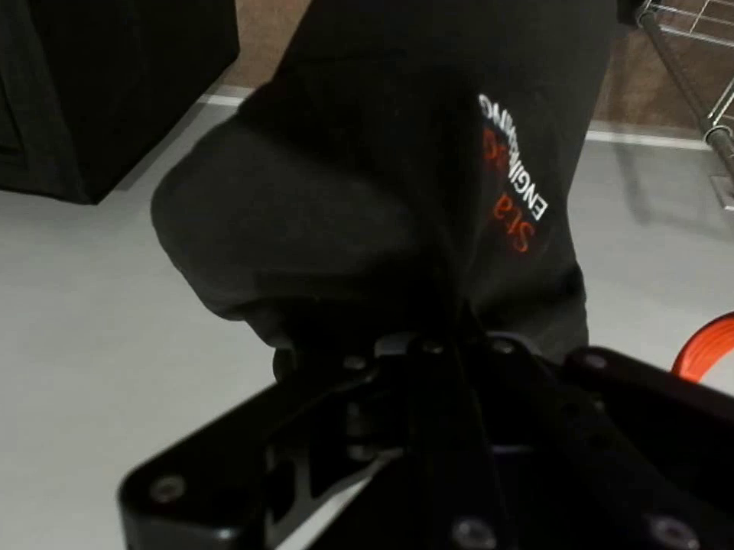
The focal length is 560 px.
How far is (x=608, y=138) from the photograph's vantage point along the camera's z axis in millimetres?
1326

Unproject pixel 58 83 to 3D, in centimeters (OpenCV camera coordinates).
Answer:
(-41.0, -25.5, 72.6)

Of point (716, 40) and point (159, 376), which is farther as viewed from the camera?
point (716, 40)

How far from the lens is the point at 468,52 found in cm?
15.7

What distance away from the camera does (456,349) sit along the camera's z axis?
13.1cm

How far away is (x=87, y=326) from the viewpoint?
2.744 feet

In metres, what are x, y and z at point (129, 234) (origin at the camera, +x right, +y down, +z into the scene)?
(-0.430, -0.073, 0.993)

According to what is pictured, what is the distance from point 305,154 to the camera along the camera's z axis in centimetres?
14.3

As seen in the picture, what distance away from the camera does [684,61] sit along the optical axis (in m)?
1.144

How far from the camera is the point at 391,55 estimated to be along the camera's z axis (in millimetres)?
152

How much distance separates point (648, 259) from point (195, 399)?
809 millimetres

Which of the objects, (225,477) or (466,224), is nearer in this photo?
(225,477)

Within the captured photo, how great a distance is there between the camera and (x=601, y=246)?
3.428 feet

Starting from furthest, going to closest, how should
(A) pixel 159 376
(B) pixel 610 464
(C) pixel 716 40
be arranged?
(C) pixel 716 40 > (A) pixel 159 376 > (B) pixel 610 464

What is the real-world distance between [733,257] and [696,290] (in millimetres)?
139

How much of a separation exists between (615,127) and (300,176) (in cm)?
138.1

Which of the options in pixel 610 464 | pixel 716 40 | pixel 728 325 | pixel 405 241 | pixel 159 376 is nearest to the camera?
pixel 610 464

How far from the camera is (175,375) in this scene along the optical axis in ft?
2.564

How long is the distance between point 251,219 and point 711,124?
0.717 metres

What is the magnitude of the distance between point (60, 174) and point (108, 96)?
141mm

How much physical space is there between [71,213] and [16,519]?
0.582 m

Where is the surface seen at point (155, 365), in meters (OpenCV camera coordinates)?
(-0.304, 0.130, 0.791)
